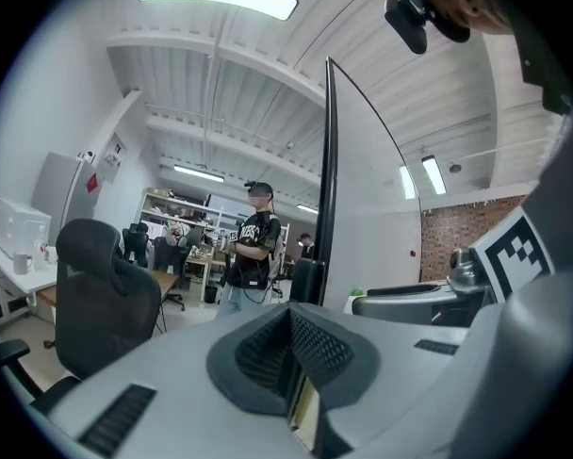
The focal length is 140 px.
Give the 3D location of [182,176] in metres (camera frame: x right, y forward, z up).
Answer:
(-3.091, 3.544, 1.570)

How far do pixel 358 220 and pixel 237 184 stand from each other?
14.159 feet

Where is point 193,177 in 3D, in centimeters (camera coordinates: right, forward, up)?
(-278.2, 370.1, 155.7)

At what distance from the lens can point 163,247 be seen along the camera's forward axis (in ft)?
5.143

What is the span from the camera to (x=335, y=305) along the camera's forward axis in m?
0.183

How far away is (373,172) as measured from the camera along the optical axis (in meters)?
0.292

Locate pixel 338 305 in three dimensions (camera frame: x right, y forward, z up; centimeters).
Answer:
(7.6, 18.7, -11.2)

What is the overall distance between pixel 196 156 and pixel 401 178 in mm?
4063

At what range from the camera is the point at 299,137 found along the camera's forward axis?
2.159m

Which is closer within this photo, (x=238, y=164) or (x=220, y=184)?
(x=238, y=164)

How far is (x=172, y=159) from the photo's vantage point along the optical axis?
3.107 metres

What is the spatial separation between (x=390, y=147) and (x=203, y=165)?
13.061 feet

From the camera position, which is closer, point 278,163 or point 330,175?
point 330,175

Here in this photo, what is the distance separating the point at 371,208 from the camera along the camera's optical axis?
26.6cm

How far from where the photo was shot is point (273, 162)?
271.4 cm

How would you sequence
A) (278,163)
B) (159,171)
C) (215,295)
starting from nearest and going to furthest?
1. (215,295)
2. (278,163)
3. (159,171)

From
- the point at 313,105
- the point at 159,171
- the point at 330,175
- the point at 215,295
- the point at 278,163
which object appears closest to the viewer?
the point at 330,175

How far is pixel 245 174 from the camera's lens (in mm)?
3746

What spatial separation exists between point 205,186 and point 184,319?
11.781ft

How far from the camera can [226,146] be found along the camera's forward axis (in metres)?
2.298

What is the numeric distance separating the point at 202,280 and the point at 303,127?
350.9 centimetres

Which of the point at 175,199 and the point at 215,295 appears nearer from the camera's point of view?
the point at 215,295

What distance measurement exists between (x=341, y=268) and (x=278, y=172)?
11.686 feet
